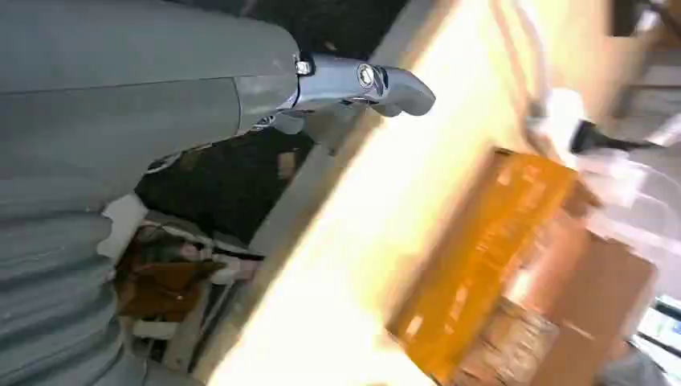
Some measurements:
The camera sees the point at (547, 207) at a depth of 28.7 cm.
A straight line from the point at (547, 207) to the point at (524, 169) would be 4.3 cm long.
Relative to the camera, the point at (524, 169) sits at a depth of 31.1 cm.
